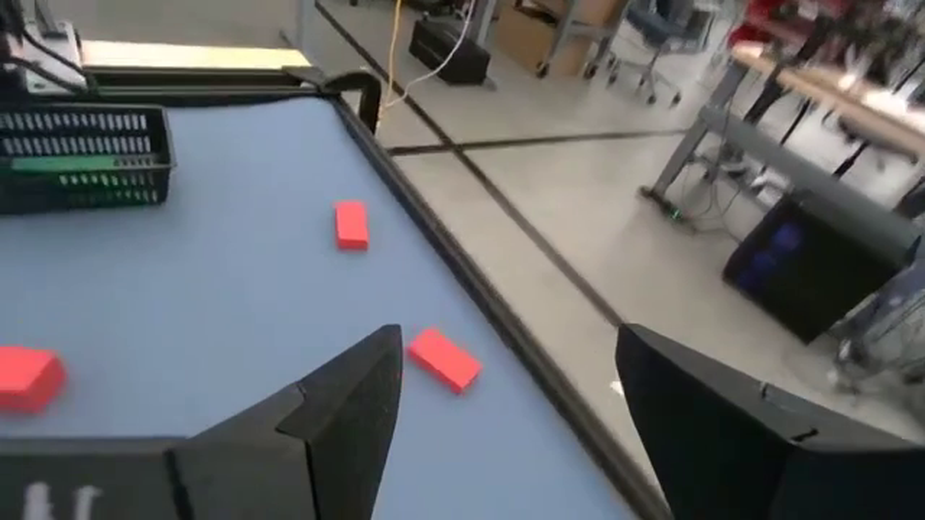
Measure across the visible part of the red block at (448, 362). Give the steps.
Actual span ≈ 5.8 cm
Endpoints: (417, 338), (471, 380)
Span in the image = √((471 − 417)² + (380 − 338)²) = 68 px
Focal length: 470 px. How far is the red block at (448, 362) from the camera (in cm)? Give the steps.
Depth = focal length × actual span ÷ span in the image = 470 × 5.8 ÷ 68 = 40.1 cm
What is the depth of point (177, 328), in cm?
35.7
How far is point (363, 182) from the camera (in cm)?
55.1
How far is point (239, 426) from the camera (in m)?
0.060
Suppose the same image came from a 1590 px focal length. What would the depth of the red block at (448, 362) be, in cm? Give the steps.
Depth = focal length × actual span ÷ span in the image = 1590 × 5.8 ÷ 68 = 135.6 cm
